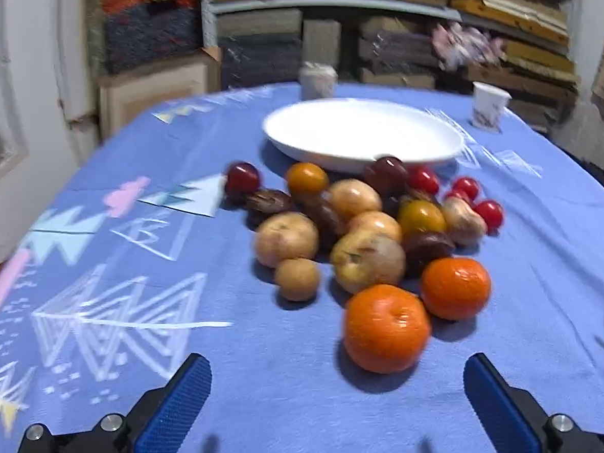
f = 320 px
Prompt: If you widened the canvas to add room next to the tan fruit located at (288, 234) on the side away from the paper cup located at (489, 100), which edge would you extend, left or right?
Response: left

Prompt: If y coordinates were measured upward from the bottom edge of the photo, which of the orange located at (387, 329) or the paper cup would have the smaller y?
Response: the orange

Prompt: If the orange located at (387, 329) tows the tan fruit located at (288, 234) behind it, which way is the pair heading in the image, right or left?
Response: right

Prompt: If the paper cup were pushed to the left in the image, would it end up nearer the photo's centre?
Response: yes

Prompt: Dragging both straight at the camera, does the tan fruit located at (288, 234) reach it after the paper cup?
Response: no

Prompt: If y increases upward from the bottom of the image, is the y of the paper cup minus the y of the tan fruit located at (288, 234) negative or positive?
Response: positive

